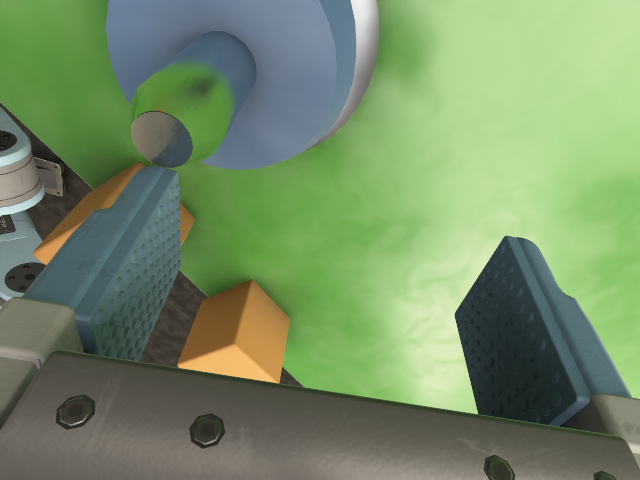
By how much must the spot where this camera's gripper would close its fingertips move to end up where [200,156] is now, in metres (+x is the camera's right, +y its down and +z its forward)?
(-0.038, -0.027, -0.014)

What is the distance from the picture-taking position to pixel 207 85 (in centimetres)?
11.5

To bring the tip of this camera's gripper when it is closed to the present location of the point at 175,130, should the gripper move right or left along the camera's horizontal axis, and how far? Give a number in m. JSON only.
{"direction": "left", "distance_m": 0.041}

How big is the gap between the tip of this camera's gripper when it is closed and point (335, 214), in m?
0.134

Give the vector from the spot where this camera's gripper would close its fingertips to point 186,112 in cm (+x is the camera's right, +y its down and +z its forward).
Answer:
(-3.8, -3.6, -2.4)

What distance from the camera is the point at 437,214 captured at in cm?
25.8

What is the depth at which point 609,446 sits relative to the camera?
2.71 inches

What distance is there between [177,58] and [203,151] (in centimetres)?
3.2

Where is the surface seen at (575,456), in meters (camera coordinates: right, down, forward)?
(0.041, 0.034, 0.066)

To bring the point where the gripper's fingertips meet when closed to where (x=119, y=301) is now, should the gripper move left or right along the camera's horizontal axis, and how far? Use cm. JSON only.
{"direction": "left", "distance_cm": 4.6}

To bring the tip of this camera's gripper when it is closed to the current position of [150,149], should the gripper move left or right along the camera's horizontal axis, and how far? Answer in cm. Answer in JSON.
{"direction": "left", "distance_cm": 4.9}

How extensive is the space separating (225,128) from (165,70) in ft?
0.070

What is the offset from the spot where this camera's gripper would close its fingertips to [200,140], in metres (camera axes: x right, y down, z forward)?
(-0.036, -0.030, -0.020)

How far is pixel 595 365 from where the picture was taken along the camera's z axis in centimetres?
9.0

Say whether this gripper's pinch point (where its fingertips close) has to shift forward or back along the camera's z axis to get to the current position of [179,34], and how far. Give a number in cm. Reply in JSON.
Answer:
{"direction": "forward", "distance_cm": 2.0}

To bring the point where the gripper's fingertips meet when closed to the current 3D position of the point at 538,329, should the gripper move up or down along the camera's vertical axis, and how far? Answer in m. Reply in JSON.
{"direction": "down", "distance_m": 0.018}

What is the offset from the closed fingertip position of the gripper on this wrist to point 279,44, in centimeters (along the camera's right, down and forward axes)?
(-1.9, -7.4, 1.9)

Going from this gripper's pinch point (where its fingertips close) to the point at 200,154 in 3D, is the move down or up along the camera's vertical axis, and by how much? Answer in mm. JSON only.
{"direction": "up", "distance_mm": 27}

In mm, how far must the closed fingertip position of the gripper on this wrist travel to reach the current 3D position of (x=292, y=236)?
148

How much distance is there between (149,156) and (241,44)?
0.062m
